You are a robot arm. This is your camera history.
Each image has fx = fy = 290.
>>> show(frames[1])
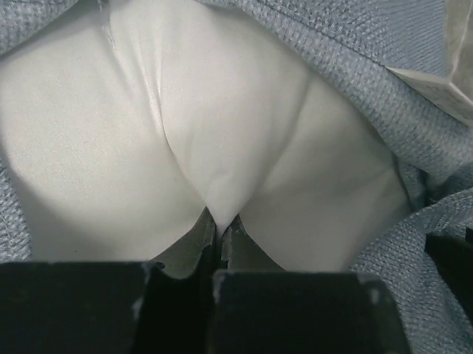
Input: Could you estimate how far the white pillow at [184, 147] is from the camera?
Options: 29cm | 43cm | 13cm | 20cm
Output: 13cm
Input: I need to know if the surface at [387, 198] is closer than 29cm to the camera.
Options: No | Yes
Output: Yes
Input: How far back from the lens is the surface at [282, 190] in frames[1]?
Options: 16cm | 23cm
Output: 16cm
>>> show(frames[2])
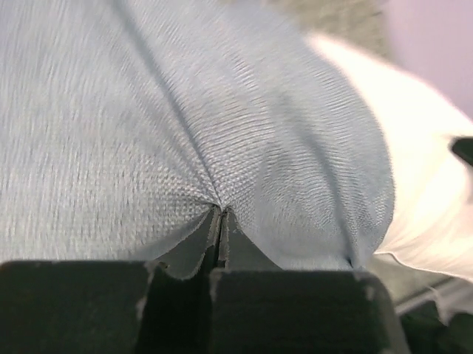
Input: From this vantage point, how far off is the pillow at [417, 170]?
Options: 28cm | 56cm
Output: 28cm
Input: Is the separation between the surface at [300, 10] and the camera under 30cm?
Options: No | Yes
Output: No
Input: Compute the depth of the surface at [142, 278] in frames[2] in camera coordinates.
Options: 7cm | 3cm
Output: 3cm
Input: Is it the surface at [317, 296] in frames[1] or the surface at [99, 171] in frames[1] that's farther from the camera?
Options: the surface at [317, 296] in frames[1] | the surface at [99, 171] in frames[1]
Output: the surface at [99, 171] in frames[1]
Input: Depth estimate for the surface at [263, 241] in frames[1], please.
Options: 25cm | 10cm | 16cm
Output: 16cm
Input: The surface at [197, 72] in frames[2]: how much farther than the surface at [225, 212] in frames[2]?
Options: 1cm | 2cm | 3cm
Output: 3cm
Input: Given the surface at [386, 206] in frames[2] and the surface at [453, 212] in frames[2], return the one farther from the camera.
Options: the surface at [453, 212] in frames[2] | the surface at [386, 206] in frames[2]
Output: the surface at [453, 212] in frames[2]
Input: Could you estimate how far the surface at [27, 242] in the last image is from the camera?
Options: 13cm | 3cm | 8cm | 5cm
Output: 13cm
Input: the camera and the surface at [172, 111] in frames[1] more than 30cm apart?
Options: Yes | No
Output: No
